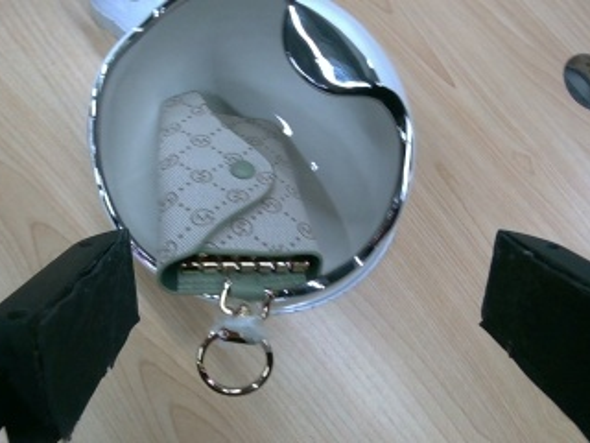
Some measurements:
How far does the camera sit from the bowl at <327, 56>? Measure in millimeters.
approx. 138 mm

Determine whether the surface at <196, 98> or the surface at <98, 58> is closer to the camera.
the surface at <196, 98>

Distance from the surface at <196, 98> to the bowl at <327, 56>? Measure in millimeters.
approx. 83 mm

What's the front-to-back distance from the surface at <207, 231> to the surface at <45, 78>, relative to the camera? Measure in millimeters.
approx. 92 mm

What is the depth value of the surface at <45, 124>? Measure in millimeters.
approx. 226 mm

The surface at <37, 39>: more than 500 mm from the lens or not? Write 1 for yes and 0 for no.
0

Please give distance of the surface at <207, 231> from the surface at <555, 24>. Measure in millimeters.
approx. 340 mm

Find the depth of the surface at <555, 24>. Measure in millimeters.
approx. 325 mm

